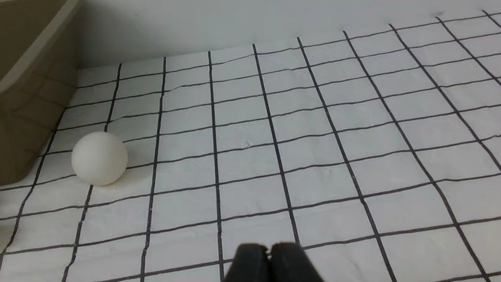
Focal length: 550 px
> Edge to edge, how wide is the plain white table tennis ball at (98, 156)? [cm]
4.0 cm
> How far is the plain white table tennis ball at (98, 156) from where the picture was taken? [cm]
39.7 cm
